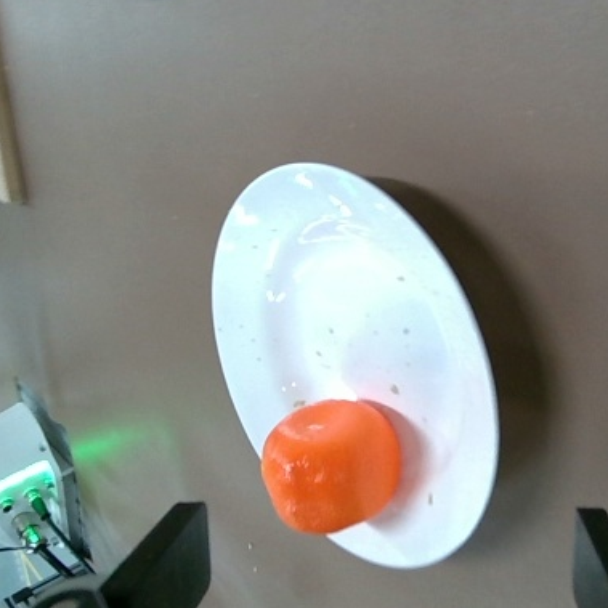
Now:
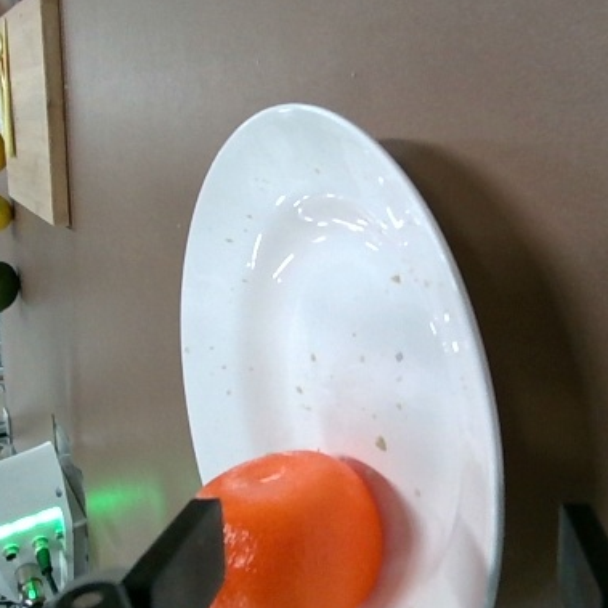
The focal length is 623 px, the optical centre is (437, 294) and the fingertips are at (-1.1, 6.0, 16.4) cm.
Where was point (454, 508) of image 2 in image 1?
[455, 427]
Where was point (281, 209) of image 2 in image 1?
[299, 227]
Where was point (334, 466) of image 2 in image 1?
[362, 409]
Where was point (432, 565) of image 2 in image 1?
[442, 465]
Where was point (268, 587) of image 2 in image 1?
[337, 492]
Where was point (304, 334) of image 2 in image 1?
[322, 315]
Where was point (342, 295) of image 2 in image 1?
[355, 289]
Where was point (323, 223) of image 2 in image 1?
[335, 239]
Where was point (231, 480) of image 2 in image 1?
[289, 428]
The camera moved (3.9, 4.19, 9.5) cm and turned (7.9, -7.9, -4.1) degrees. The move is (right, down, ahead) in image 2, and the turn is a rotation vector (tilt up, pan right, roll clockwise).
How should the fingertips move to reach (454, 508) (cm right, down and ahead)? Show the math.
Match in image 1: (455, 427)
Lens distortion: small
Corrected for the turn = (455, 427) rotated by (-7.9, 7.9, 4.1) degrees = (531, 527)
Shift in x = 531 - 454 = 77 px
Pixels from centre = 531 - 437 = 94 px
Depth = (focal length * move right - pixels from centre * move ahead) / shift = (623 * 3.9 - 94 * 9.5) / 77 = (2429.7 - 893) / 77 = 1536.7 / 77 = 20.0 cm
Right of the camera = (x - centre x) * depth / focal length = (454 - 437) * 20.0 / 623 = 0.5 cm
Down from the camera = (y - centre y) * depth / focal length = (508 - 294) * 20.0 / 623 = 6.9 cm
From the fingertips = (right, down, depth) - fingertips = (0.5, 6.9, 20.0) - (-1.1, 6.0, 16.4) = (1.6, 0.9, 3.6) cm
Between the fingers? no
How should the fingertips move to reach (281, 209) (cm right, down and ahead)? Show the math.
Match in image 1: (299, 227)
Lens distortion: small
Corrected for the turn = (299, 227) rotated by (-7.9, 7.9, 4.1) degrees = (390, 307)
Shift in x = 390 - 281 = 109 px
Pixels from centre = 390 - 437 = -47 px
Depth = (focal length * move right - pixels from centre * move ahead) / shift = (623 * 3.9 - (-47) * 9.5) / 109 = (2429.7 - (-446.5)) / 109 = 2876.2 / 109 = 26.4 cm
Right of the camera = (x - centre x) * depth / focal length = (281 - 437) * 26.4 / 623 = -6.6 cm
Down from the camera = (y - centre y) * depth / focal length = (209 - 294) * 26.4 / 623 = -3.6 cm
From the fingertips = (right, down, depth) - fingertips = (-6.6, -3.6, 26.4) - (-1.1, 6.0, 16.4) = (-5.5, -9.6, 10.0) cm
Between the fingers? no
